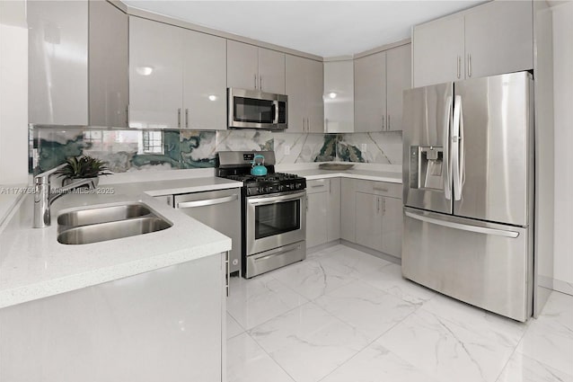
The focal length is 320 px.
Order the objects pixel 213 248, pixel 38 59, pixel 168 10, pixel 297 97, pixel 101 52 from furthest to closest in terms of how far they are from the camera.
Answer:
pixel 297 97
pixel 168 10
pixel 101 52
pixel 38 59
pixel 213 248

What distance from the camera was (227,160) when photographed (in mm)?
3434

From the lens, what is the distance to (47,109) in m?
1.92

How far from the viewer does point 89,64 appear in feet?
6.80

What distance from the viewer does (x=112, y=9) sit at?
2.33 metres

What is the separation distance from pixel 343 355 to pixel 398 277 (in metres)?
1.35

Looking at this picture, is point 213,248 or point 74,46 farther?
point 74,46

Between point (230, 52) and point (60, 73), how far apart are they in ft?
5.24

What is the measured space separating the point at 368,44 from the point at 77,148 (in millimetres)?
3076

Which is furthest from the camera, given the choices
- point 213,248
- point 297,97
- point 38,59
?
point 297,97

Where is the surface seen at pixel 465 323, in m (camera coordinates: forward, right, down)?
(2.23, 1.26, 0.93)

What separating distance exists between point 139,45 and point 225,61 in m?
0.80

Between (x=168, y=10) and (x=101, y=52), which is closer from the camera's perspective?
(x=101, y=52)

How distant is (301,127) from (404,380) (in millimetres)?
2804

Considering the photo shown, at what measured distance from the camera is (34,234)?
3.93 feet

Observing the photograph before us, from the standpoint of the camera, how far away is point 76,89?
2.02 metres

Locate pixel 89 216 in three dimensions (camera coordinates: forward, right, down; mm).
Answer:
(1731, -1075, 137)

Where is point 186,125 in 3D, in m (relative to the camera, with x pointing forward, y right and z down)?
(2.92, -0.92, -0.60)

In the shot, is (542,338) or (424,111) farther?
(424,111)

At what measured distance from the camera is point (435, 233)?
2.62 meters

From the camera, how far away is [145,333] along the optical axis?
99cm

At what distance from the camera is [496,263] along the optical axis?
2.27 m

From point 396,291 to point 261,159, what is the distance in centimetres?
195
